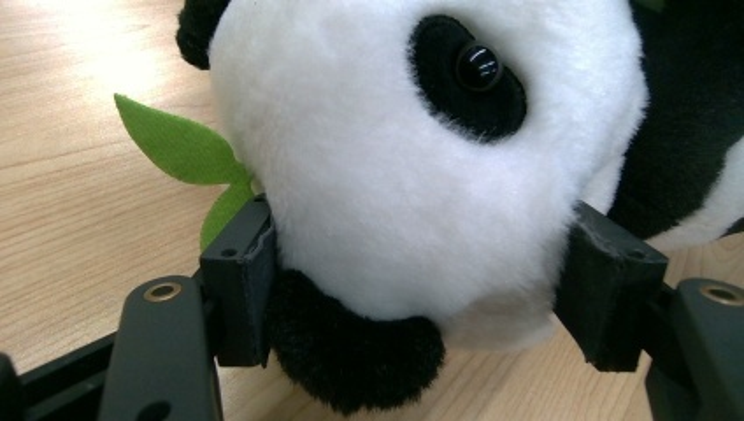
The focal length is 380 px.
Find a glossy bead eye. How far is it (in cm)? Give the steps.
Location: (479, 69)
Edges: (461, 52), (494, 85)
Size in pixels = √((494 − 461)² + (85 − 52)²) = 47 px
Physical size ≈ 1.0 cm
Distance = focal length × physical size / size in pixels = 380 × 1.0 / 47 = 8.1 cm
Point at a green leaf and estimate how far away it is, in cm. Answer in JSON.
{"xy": [181, 144], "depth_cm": 9.7}
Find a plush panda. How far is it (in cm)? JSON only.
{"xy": [430, 118], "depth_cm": 8.4}
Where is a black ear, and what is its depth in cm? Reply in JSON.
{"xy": [362, 363], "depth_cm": 8.6}
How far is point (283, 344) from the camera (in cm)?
7.8
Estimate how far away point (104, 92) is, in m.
0.162
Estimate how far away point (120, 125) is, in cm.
15.4
